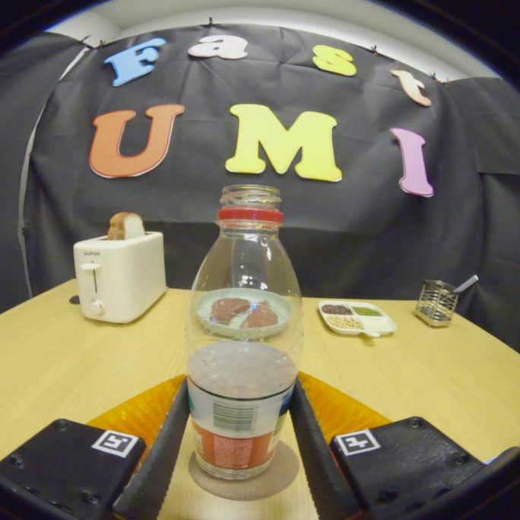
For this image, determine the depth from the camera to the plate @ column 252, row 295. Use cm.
The camera is 10 centimetres from the plate @ column 252, row 295.
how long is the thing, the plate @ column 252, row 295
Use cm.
Around 4 centimetres, longest side.
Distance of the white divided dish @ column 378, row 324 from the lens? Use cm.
Roughly 42 centimetres.
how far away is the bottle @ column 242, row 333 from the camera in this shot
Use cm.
The camera is 10 centimetres from the bottle @ column 242, row 333.
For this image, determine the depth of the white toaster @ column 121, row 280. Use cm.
It's 40 centimetres away.
